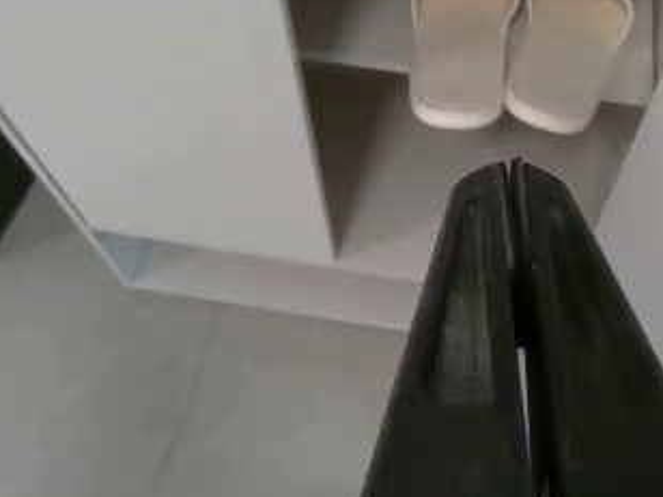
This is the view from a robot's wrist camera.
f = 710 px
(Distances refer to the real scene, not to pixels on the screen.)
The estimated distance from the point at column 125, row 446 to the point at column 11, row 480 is 11.9 cm.
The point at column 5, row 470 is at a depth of 82.8 cm.
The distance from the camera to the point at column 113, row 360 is 86.2 cm.
